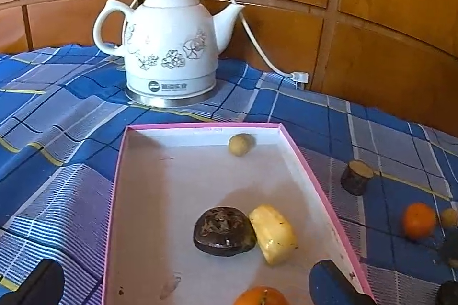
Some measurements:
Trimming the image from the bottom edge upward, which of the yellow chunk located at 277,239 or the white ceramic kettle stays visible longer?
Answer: the white ceramic kettle
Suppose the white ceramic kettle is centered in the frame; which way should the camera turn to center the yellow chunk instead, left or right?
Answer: right
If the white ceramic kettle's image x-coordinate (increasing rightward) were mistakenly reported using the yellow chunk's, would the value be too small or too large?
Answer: too large
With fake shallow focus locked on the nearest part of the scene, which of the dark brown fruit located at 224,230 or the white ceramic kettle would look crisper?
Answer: the dark brown fruit
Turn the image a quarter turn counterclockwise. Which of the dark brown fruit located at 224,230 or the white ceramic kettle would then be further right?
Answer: the dark brown fruit
